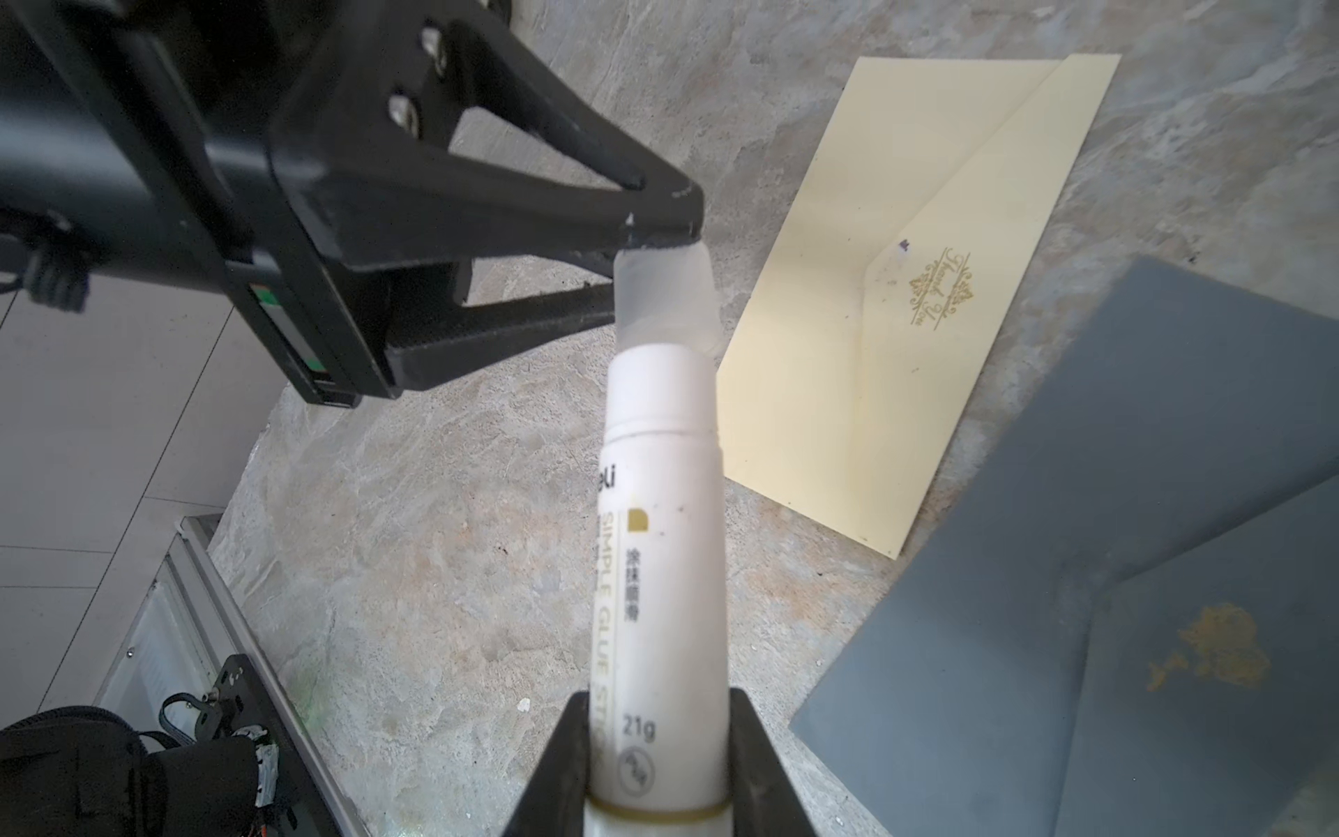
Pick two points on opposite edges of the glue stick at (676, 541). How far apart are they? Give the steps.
Physical span: about 2.1 cm
Opposite edges: (597, 543), (723, 540)
Apparent span = sqrt((723 - 597)^2 + (543 - 540)^2) = 126 px
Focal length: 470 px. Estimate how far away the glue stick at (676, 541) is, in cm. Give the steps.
Depth = focal length * physical span / apparent span = 470 * 2.1 / 126 = 7.8 cm
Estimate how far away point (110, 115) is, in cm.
7.0
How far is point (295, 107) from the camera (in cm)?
7.5
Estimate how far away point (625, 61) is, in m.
0.346
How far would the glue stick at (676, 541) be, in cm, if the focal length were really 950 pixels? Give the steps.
Depth = focal length * physical span / apparent span = 950 * 2.1 / 126 = 15.8 cm
